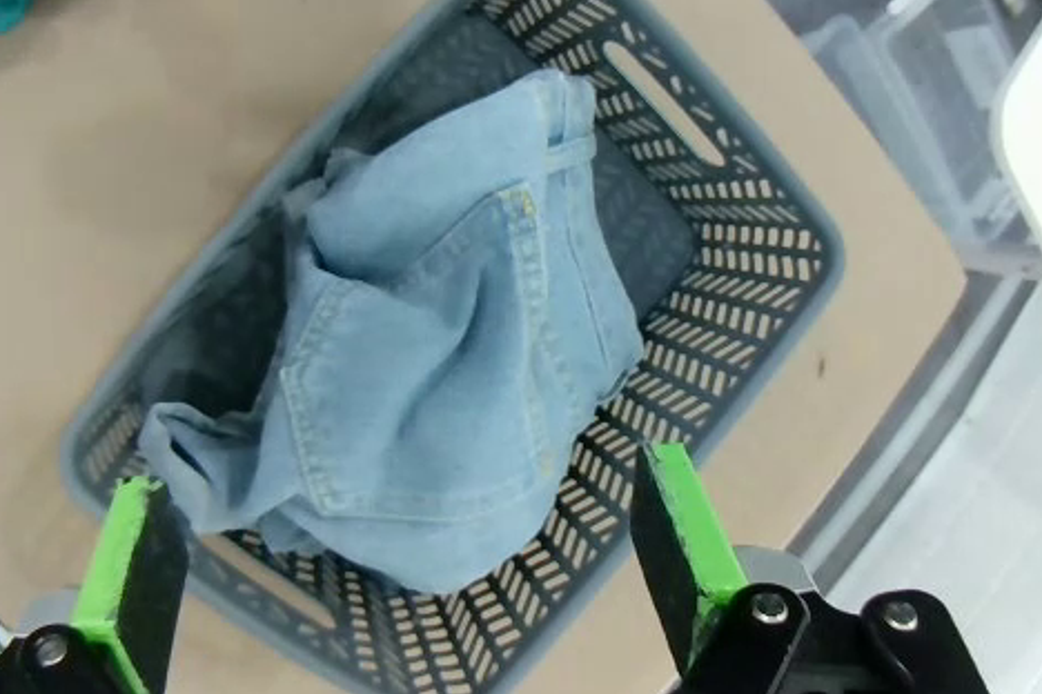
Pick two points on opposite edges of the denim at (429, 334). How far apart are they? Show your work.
True size ≈ 26.1 cm
Endpoints: (292, 551), (589, 86)
Size in the image = sqrt((589 - 292)^2 + (551 - 86)^2) = 552 px
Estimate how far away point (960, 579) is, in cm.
136.1
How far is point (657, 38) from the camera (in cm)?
32.8
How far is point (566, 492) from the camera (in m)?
0.40
